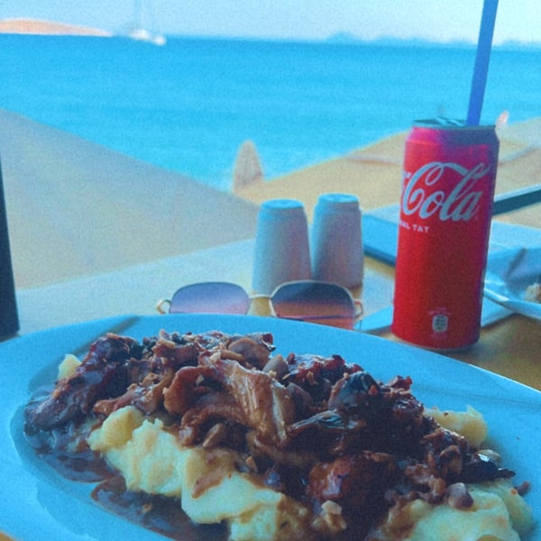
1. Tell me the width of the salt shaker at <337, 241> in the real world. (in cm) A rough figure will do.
4
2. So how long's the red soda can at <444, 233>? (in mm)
138
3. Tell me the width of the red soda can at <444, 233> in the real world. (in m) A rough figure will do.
0.05
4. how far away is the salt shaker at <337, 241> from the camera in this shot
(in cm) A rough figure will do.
75
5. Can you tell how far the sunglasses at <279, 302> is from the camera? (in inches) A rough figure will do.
27
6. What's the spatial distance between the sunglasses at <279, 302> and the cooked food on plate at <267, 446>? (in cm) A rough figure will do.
25
